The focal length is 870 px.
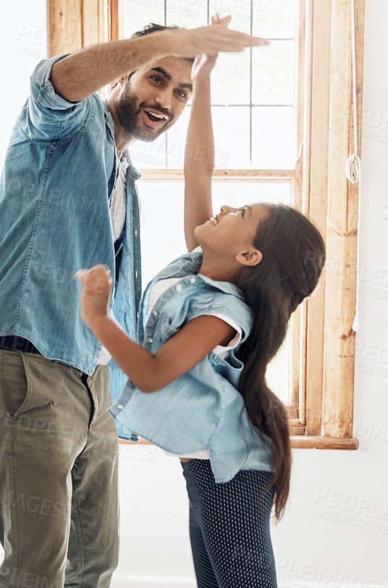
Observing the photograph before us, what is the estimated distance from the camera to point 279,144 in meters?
2.76

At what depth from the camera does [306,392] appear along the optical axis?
9.05ft

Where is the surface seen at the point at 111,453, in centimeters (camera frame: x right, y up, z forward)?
(-19, -37, 201)

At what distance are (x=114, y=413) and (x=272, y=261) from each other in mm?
490

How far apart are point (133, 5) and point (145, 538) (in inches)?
66.6

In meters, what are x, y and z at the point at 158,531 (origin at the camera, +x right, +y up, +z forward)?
(-0.11, -0.77, 2.76)

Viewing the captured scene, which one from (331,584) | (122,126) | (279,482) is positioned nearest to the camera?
(279,482)

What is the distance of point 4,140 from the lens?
2.35 meters

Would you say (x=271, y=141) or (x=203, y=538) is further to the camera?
(x=271, y=141)

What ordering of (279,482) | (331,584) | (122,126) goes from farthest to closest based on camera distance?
(331,584) > (122,126) > (279,482)

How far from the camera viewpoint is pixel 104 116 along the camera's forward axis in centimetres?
182

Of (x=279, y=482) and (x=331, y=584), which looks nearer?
(x=279, y=482)

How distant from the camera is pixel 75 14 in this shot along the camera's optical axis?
2.74 m

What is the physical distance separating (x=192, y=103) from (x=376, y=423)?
1.27 metres

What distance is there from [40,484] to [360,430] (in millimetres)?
1295

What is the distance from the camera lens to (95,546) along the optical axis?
2035mm

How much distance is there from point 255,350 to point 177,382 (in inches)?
6.4

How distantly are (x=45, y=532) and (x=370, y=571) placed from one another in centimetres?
138

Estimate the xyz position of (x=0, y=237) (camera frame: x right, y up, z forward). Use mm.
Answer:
(-392, 113, 1785)

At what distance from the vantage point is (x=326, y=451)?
2702 millimetres

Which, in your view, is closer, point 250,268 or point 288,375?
point 250,268

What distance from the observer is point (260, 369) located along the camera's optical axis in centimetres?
165

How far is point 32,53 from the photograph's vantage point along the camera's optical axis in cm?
258
